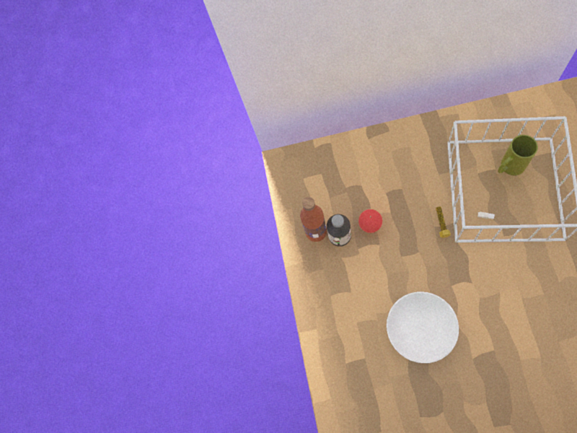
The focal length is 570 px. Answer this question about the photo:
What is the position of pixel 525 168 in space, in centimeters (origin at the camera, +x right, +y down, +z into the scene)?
(63.9, -12.9, 153.3)

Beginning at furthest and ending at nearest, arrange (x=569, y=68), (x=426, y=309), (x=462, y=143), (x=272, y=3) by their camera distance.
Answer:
(x=569, y=68) → (x=462, y=143) → (x=426, y=309) → (x=272, y=3)

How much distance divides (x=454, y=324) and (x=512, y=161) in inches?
17.97

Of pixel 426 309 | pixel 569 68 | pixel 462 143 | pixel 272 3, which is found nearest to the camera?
pixel 272 3

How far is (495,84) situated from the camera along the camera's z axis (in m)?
1.739

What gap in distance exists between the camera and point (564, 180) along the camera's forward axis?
1.475m

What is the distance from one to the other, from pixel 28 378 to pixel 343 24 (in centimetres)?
188.0

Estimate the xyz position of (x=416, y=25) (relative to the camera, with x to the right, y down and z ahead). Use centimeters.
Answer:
(31.4, -46.8, 139.4)

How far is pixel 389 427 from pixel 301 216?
563 millimetres

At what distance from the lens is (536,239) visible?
1.489m

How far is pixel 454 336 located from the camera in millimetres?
1411

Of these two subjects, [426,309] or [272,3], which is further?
[426,309]

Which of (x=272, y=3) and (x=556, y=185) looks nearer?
(x=272, y=3)

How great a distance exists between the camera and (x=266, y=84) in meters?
1.501

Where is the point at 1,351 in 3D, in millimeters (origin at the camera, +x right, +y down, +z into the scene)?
(-1184, 558, 2347)

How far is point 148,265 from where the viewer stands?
238.8 centimetres

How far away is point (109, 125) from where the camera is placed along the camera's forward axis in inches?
103.95

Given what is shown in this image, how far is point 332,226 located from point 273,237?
3.009 feet

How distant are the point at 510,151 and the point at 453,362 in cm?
56.2

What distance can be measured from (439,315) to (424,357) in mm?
118

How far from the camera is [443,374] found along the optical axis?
1.417 m

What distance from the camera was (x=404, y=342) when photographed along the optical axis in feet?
4.740
